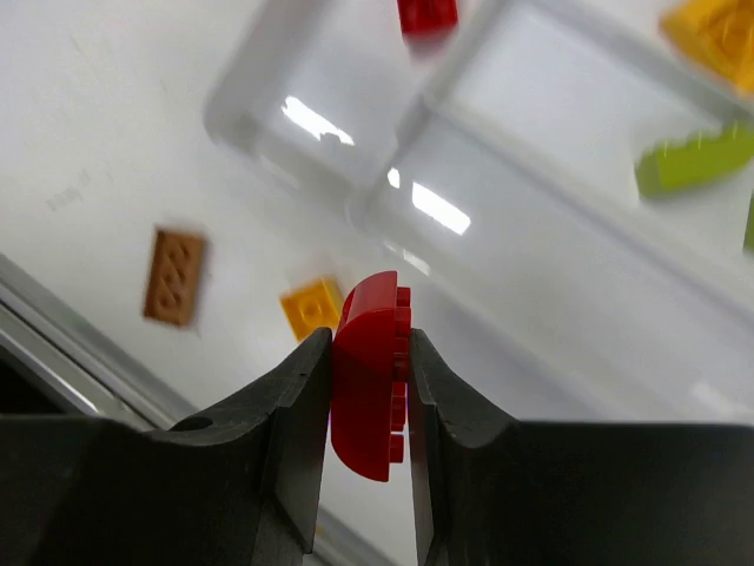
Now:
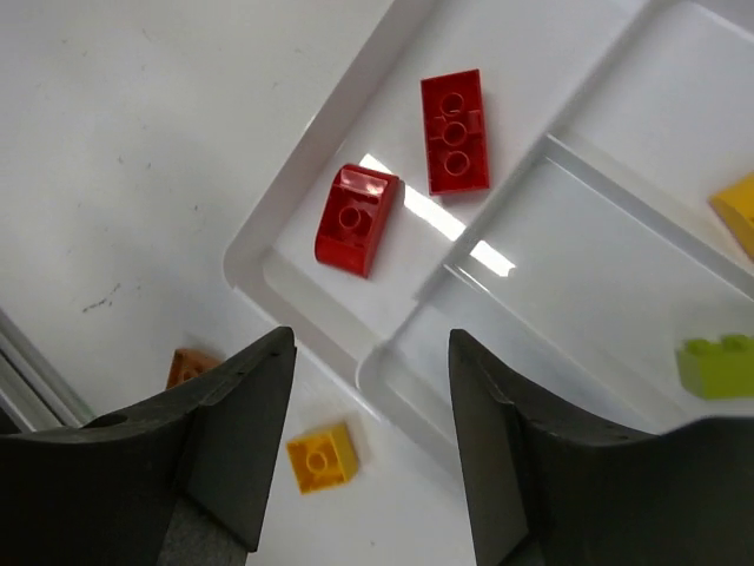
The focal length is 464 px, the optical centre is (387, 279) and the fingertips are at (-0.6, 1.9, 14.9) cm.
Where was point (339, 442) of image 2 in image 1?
[332, 290]
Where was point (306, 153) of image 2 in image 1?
out of view
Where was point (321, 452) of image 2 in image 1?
[315, 301]
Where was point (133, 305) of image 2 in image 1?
[104, 196]
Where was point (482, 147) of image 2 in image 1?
out of view
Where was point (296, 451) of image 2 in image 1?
[290, 304]
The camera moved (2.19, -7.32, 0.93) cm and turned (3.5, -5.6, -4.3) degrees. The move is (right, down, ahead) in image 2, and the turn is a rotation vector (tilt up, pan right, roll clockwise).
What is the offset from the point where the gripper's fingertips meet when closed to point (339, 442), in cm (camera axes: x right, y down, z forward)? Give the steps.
Same point in image 1: (332, 290)
Lens distortion: small
Without the rotation = (332, 290) rotated by (-3.5, 5.6, 4.3) degrees = (376, 316)
Shift in y = 316 - 442 = -126 px
Pixels from centre = 316 - 279 = 37 px
Depth = (focal length * move down - pixels from centre * move ahead) / shift = (464 * (-7.32) - 37 * 0.93) / (-126) = (-3396.48 - 34.41) / (-126) = -3430.89 / (-126) = 27.2 cm
Right of the camera = (x - centre x) * depth / focal length = (339 - 387) * 27.2 / 464 = -2.8 cm
Down from the camera = (y - centre y) * depth / focal length = (442 - 279) * 27.2 / 464 = 9.6 cm
From the fingertips = (right, down, depth) - fingertips = (-2.8, 9.6, 27.2) - (-0.6, 1.9, 14.9) = (-2.2, 7.7, 12.3) cm
Is that point where the fingertips would close? no
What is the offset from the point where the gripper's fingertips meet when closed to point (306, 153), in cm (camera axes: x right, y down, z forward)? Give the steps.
Same point in image 1: out of view, so can't triangulate
Depth ~ 26.6 cm
Right of the camera = (x - centre x) * depth / focal length = (306 - 387) * 26.6 / 464 = -4.6 cm
Down from the camera = (y - centre y) * depth / focal length = (153 - 279) * 26.6 / 464 = -7.2 cm
From the fingertips = (right, down, depth) - fingertips = (-4.6, -7.2, 26.6) - (-0.6, 1.9, 14.9) = (-4.0, -9.1, 11.7) cm
Is that point where the fingertips would close? no
